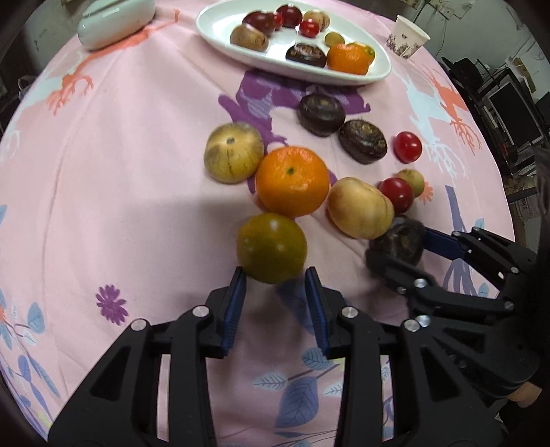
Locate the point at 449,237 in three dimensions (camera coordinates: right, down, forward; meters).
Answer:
(0.134, 0.014, 0.121)

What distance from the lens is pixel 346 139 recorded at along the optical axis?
0.518ft

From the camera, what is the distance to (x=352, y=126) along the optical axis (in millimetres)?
156

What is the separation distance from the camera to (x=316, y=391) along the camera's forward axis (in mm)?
113

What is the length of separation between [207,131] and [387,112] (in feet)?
0.658

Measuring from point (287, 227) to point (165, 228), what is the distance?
0.080 metres

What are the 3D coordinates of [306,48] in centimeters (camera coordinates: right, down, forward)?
(3.3, -17.6, 16.5)

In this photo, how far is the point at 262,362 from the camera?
115 mm

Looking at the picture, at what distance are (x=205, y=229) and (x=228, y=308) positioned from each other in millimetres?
63

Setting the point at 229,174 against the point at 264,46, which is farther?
the point at 264,46

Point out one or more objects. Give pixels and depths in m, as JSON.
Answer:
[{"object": "greenish tomato", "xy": [272, 248], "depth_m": 0.103}, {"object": "orange", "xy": [292, 186], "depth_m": 0.113}]

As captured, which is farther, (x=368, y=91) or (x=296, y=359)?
(x=368, y=91)

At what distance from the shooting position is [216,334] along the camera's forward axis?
0.068m

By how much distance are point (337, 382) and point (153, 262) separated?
0.514 feet

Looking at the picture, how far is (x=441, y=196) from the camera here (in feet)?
0.605

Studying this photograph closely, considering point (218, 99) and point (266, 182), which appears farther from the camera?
point (218, 99)

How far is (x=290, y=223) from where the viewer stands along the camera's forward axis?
112 mm

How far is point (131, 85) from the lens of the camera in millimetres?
144
